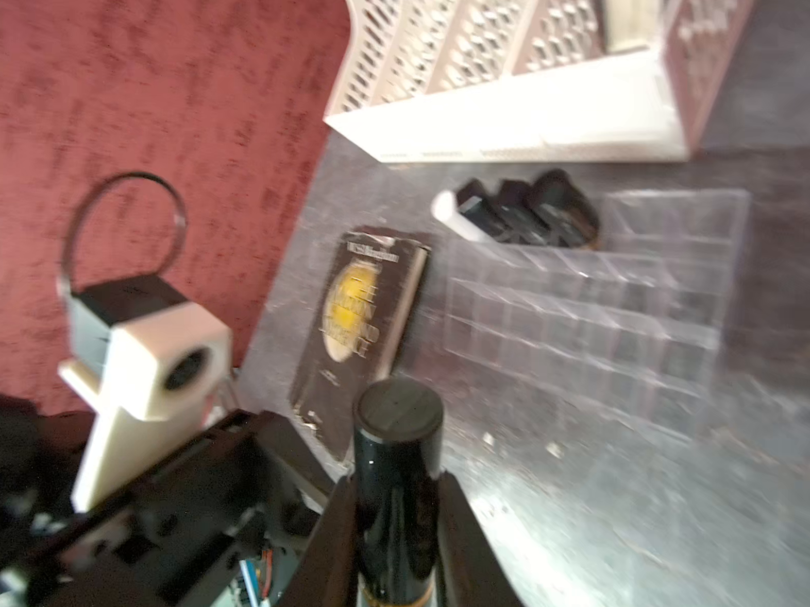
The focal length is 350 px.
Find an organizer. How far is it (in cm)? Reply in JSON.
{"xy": [544, 109], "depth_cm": 21.8}
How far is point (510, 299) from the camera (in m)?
0.272
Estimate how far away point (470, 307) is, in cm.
29.9
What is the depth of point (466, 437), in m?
0.274
